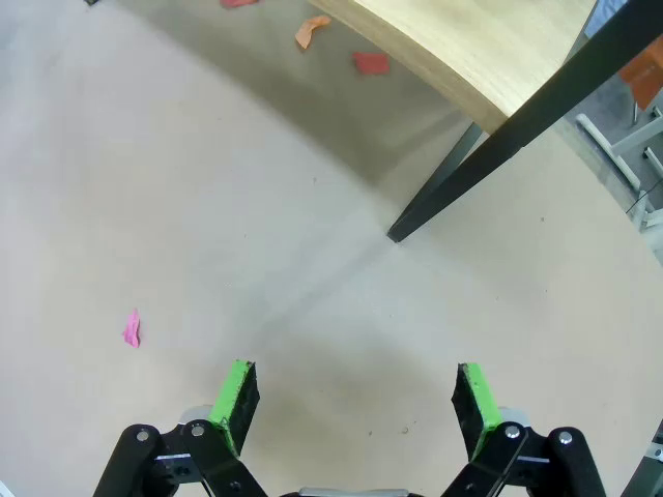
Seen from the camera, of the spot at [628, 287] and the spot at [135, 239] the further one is the spot at [628, 287].
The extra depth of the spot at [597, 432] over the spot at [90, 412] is 44 mm.
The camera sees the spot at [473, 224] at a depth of 278 mm.
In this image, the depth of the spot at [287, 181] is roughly 266 mm.
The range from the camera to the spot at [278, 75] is 280 mm.
